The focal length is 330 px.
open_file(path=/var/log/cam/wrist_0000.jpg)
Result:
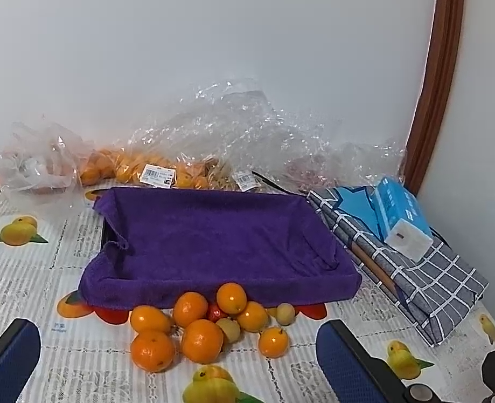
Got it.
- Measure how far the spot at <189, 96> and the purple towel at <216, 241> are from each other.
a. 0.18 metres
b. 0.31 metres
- b. 0.31 metres
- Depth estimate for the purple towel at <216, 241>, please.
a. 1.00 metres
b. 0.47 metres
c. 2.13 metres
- b. 0.47 metres
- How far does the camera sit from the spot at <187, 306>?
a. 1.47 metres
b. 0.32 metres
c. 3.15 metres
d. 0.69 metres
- b. 0.32 metres
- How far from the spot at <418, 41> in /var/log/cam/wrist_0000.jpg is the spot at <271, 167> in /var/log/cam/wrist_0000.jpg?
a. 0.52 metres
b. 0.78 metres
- a. 0.52 metres
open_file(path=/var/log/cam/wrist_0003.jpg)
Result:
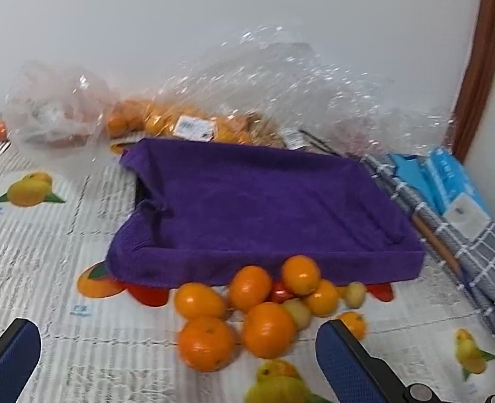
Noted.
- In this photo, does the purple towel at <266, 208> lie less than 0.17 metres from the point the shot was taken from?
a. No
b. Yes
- a. No
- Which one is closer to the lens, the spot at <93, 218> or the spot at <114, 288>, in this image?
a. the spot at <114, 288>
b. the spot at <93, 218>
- a. the spot at <114, 288>
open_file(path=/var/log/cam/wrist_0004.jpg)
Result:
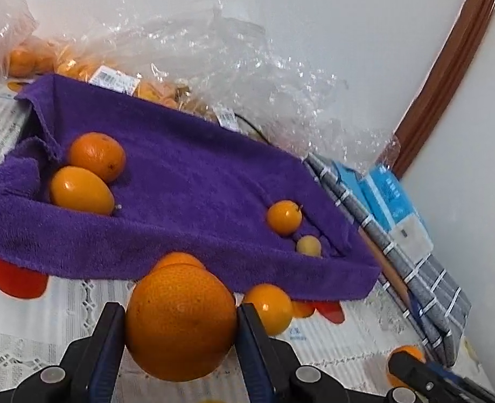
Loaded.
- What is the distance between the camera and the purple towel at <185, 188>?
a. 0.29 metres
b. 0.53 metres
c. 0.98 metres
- a. 0.29 metres
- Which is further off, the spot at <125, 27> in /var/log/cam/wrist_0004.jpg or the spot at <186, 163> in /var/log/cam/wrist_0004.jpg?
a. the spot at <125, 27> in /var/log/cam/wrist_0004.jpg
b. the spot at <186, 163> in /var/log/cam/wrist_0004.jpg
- a. the spot at <125, 27> in /var/log/cam/wrist_0004.jpg
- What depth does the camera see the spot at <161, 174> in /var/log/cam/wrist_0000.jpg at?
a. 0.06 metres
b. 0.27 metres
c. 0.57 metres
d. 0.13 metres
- c. 0.57 metres
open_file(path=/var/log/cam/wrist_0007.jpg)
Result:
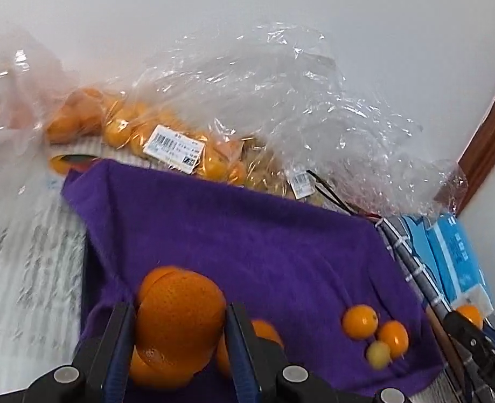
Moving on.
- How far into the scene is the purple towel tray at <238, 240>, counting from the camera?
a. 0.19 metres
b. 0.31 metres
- b. 0.31 metres
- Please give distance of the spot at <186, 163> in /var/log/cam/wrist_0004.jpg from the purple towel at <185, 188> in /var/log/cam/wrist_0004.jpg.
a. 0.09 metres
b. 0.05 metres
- b. 0.05 metres
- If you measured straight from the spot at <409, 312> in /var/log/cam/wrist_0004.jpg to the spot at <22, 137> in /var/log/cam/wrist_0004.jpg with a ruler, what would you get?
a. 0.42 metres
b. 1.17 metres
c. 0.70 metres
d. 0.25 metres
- a. 0.42 metres
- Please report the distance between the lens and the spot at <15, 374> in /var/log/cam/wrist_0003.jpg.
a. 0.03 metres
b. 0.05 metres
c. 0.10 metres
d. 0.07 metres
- d. 0.07 metres
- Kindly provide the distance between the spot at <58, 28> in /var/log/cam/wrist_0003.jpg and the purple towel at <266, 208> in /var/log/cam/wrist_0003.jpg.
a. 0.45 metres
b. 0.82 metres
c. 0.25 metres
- a. 0.45 metres
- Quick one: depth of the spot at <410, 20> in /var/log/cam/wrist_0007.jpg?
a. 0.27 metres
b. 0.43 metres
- b. 0.43 metres
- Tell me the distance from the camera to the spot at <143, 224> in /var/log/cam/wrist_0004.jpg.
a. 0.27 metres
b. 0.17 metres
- b. 0.17 metres
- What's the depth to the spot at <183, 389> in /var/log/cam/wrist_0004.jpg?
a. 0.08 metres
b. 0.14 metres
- b. 0.14 metres
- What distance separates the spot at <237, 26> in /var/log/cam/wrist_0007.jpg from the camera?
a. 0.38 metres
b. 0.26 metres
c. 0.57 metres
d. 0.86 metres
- a. 0.38 metres
